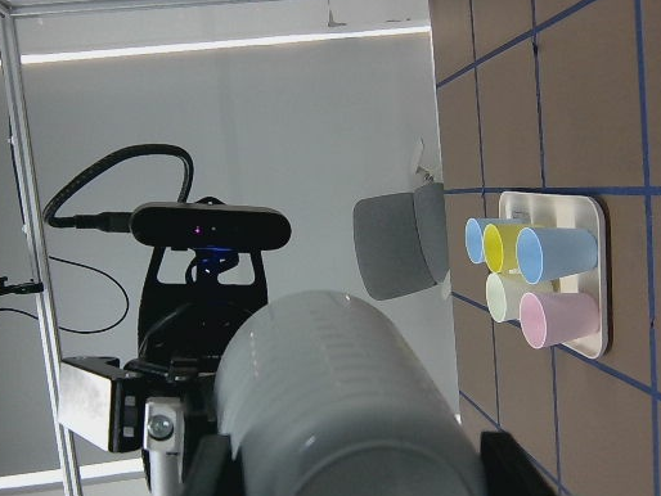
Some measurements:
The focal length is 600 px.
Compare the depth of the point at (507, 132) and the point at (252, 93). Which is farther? the point at (252, 93)
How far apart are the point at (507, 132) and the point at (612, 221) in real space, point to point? 31.7 cm
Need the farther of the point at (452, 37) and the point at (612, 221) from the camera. the point at (452, 37)
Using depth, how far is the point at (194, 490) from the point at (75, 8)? 134.8 cm
